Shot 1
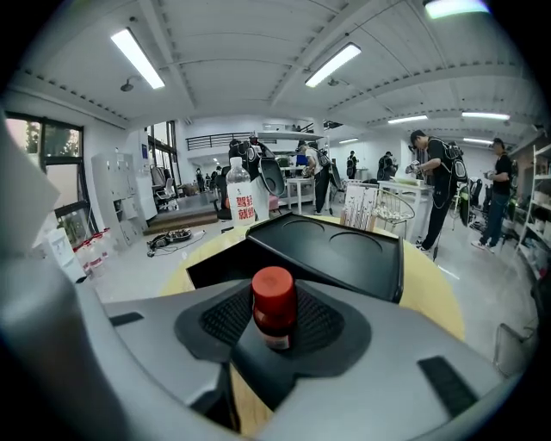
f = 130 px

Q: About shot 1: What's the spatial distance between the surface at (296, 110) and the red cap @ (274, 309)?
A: around 4340 mm
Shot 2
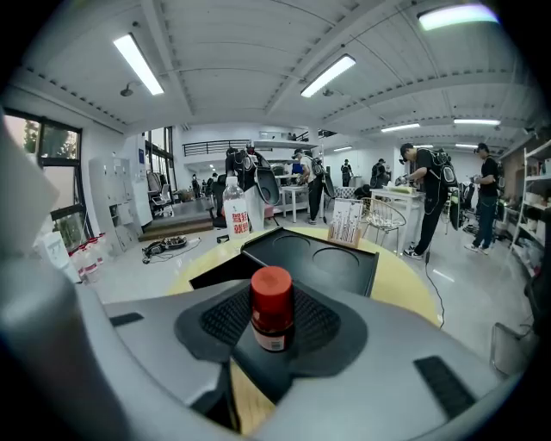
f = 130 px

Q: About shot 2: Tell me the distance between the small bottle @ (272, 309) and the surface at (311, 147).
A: around 4036 mm
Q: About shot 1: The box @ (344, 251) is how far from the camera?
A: around 173 mm
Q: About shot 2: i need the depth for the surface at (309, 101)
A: around 2465 mm
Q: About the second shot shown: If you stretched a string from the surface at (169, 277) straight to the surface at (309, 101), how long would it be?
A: around 4303 mm
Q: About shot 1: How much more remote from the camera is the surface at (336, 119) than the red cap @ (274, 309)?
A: around 3303 mm
